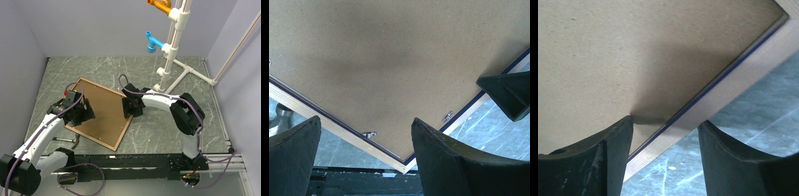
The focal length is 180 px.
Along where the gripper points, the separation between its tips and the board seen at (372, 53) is 3.7 inches.
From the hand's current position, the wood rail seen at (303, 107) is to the left.
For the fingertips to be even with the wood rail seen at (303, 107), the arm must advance 1.7 inches.
